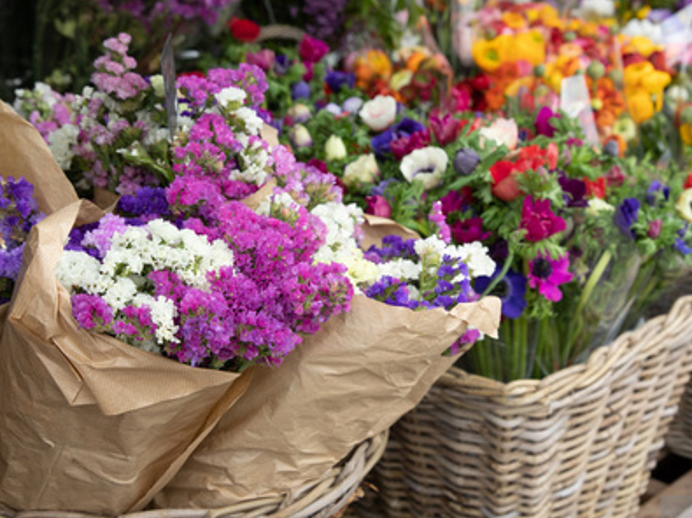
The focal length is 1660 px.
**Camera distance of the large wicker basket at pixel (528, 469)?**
1.43 meters.

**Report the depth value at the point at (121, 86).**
1.25 meters.

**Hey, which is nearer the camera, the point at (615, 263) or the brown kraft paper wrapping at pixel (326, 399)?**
The brown kraft paper wrapping at pixel (326, 399).

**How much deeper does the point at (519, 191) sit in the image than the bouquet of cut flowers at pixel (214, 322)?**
0.30 meters.

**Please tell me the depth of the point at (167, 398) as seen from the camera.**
1.10 meters.

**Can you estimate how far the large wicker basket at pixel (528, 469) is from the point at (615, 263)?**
0.20 meters.

